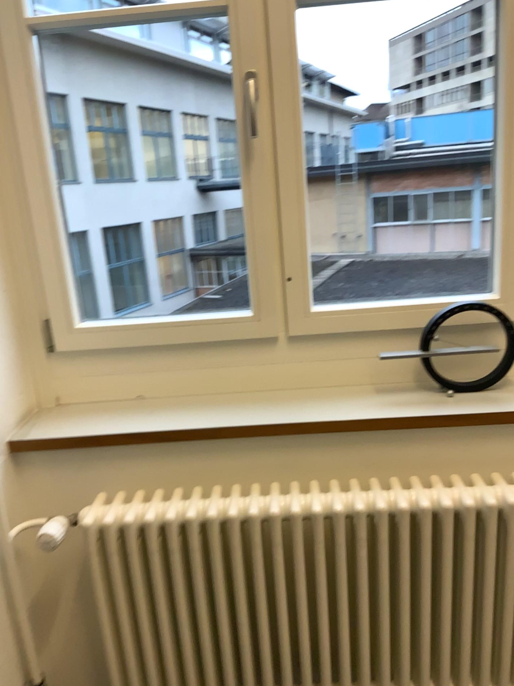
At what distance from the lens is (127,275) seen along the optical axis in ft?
13.6

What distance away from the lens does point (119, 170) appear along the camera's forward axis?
3.93 m

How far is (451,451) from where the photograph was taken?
4.55 ft

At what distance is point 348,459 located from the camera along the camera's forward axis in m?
1.40

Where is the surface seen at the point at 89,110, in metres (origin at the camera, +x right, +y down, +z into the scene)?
(-1.11, -1.54, 3.81)

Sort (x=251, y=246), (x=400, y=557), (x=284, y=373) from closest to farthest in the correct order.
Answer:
(x=400, y=557) < (x=251, y=246) < (x=284, y=373)

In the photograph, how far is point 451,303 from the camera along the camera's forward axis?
147 centimetres

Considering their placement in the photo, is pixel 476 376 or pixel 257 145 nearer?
pixel 257 145

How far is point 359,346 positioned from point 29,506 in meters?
0.93

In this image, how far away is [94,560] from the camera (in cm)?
132

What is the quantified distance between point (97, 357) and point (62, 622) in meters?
0.69

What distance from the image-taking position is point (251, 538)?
128cm

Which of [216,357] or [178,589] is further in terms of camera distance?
[216,357]

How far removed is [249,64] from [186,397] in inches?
33.0

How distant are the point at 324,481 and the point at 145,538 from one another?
429 mm

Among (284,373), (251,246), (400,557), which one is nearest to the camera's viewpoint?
(400,557)

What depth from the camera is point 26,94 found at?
1374 millimetres

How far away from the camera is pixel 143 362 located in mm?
1556

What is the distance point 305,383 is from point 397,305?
1.04 feet

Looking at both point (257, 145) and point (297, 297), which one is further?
point (297, 297)

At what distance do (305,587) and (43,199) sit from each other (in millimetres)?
1172

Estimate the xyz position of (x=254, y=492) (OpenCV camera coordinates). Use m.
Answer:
(-0.01, 0.35, 1.35)

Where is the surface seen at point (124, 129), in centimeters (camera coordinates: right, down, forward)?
(-89, -143, 386)
